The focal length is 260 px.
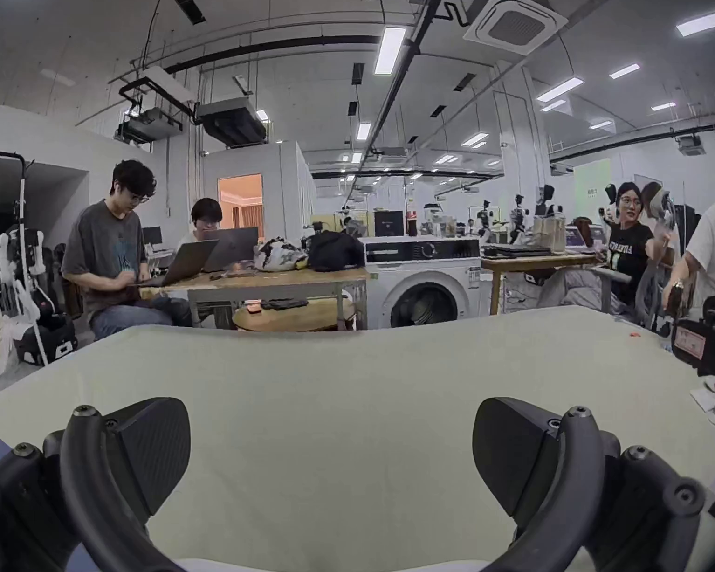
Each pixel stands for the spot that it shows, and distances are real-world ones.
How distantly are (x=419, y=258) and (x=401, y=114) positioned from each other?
852.6cm

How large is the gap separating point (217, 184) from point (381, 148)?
5.131 meters

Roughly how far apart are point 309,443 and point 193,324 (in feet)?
3.697

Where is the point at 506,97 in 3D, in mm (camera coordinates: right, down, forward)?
(3896, -4567, 4877)

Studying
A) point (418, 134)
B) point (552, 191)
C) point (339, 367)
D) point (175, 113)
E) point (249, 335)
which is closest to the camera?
point (339, 367)

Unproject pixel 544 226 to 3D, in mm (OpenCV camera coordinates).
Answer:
(1129, -334, 1323)

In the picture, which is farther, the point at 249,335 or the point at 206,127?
the point at 206,127

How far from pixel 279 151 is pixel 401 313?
18.491 feet

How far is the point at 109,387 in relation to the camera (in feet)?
1.357

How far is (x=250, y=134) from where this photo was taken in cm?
472.5

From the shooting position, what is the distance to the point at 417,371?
2.024 feet

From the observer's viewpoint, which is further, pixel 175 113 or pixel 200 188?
pixel 200 188

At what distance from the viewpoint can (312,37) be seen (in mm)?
2516

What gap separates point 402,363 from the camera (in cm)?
65.6

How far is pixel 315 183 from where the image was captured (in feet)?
25.494

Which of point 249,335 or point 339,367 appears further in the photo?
point 249,335

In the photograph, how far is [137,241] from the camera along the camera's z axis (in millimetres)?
1096

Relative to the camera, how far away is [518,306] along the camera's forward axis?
291.9cm

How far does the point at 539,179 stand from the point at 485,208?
1646mm

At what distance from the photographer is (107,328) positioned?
2.746ft

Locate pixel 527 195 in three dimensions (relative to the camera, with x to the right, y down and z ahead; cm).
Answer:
(409.3, -206.1, 527.6)

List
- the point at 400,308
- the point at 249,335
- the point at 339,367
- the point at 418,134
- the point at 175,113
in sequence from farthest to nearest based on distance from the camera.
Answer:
the point at 418,134 > the point at 175,113 > the point at 400,308 > the point at 249,335 > the point at 339,367

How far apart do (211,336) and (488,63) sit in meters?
7.897
